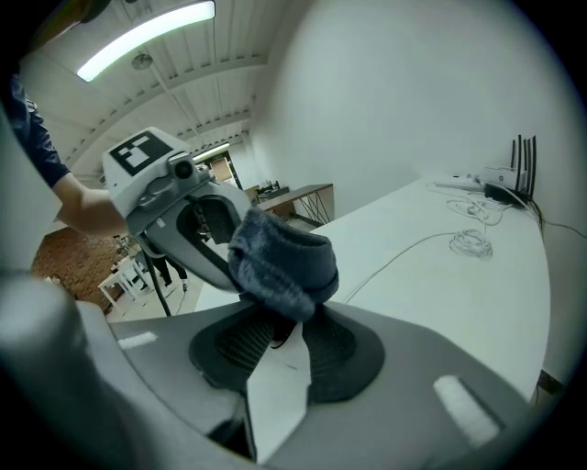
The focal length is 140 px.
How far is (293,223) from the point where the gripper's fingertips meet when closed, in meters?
2.593

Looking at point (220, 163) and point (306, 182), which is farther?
point (220, 163)

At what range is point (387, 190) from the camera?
2.845 ft

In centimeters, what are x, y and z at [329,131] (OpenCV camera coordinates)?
(34.4, -90.4, 109.0)

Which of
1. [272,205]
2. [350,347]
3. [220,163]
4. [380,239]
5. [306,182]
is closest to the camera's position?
[350,347]

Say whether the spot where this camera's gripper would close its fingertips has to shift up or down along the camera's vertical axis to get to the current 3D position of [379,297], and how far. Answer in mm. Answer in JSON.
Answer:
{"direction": "down", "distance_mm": 53}

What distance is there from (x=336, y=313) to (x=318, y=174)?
5.533 feet

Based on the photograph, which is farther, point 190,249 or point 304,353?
point 304,353

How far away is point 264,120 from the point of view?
2.226m

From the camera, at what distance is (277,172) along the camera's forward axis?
2830mm

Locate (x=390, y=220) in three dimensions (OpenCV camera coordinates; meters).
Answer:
(0.295, -0.029, 0.365)

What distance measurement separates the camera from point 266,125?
2.265 m

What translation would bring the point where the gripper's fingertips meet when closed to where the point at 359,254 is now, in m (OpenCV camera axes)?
(0.158, 0.002, 0.186)

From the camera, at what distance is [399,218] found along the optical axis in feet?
1.158

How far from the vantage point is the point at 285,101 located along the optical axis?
139.3 cm

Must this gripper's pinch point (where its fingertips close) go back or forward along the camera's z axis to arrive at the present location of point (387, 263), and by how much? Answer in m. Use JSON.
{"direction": "forward", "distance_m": 0.130}

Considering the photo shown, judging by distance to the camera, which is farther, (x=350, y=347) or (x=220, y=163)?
(x=220, y=163)

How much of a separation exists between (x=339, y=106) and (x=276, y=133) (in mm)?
1532

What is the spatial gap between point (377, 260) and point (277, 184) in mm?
2987

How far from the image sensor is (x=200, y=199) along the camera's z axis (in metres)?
0.115

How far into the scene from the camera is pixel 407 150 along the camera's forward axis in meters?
0.602

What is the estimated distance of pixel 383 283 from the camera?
0.668ft

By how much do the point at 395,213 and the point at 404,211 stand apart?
0.029 m

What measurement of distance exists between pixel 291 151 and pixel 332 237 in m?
1.921

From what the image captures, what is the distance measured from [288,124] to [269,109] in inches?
28.00

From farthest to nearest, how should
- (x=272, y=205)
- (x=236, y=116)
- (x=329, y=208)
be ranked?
(x=236, y=116) > (x=329, y=208) > (x=272, y=205)

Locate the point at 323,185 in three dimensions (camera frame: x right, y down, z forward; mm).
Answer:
(344, -491, 1469)
